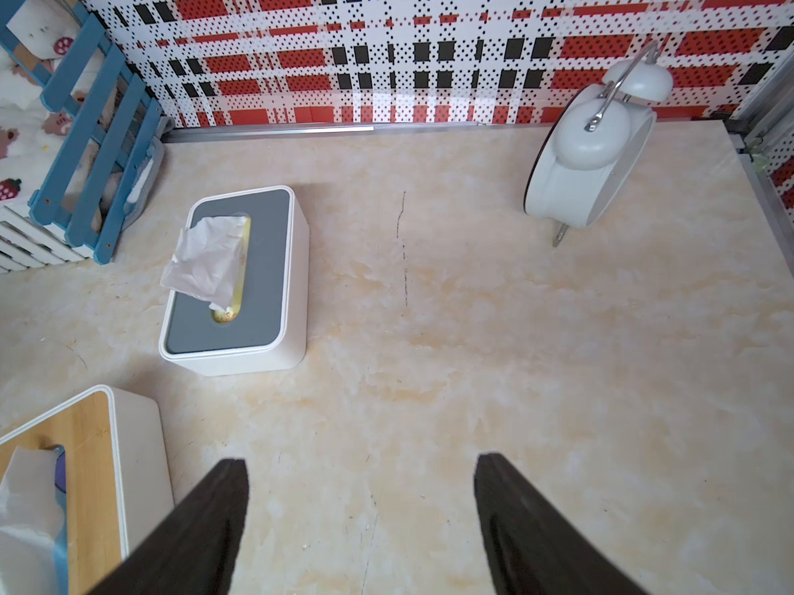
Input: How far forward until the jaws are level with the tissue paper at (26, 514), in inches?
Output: 3.3 in
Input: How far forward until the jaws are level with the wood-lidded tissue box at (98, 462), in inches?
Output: 4.8 in
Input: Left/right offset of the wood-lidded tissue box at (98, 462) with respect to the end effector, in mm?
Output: left 212 mm
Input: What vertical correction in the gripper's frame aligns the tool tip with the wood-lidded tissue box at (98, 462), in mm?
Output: down 150 mm
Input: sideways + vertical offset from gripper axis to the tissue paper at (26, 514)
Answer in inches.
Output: left 9.5 in / down 6.1 in
